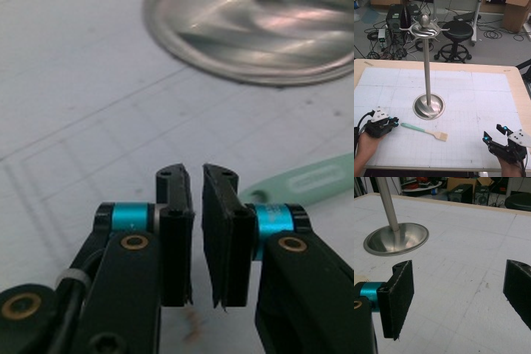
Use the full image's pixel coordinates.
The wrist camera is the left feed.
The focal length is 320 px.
pixel (299, 77) compared to pixel (146, 145), nearer	pixel (146, 145)
camera proximity pixel (52, 277) vs pixel (33, 52)	pixel (52, 277)
pixel (86, 24) camera distance	8 inches
measured depth of pixel (122, 102)	6 inches
